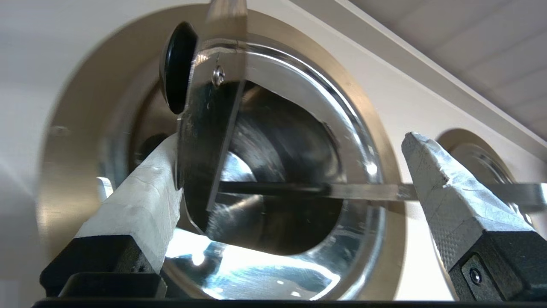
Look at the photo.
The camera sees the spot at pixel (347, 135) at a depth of 28.7 cm.
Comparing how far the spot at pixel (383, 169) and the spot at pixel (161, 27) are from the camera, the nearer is the spot at pixel (161, 27).
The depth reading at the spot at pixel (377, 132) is 29.9 cm.
